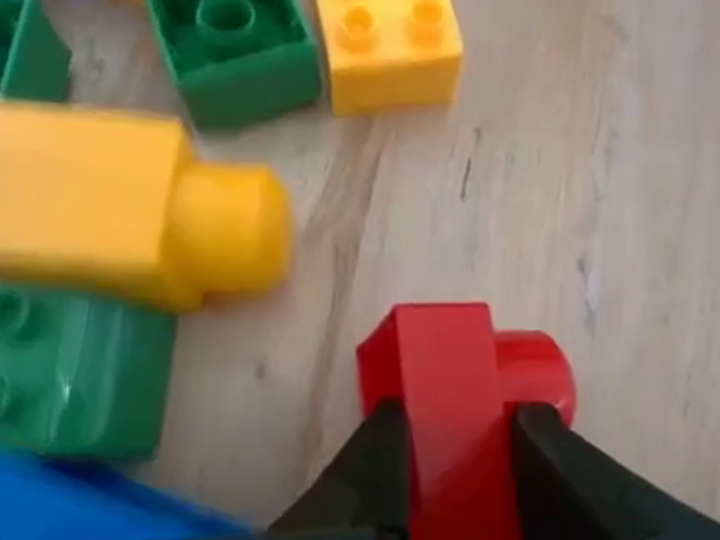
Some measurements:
If I crop a thin strip at a time from the right side, which of the red brick near [458, 386] or the yellow brick near [108, 225] stays in the picture longer?
[A] the yellow brick
[B] the red brick
Answer:
A
Shove the yellow brick near [108, 225] toward the red brick near [458, 386]: does it go right or left in this picture?
[A] left
[B] right
Answer:
B
Suppose the photo is turned upside down. Does the red brick near [458, 386] end up nearer the bottom than the yellow brick near [108, 225]?
[A] yes
[B] no
Answer:
B
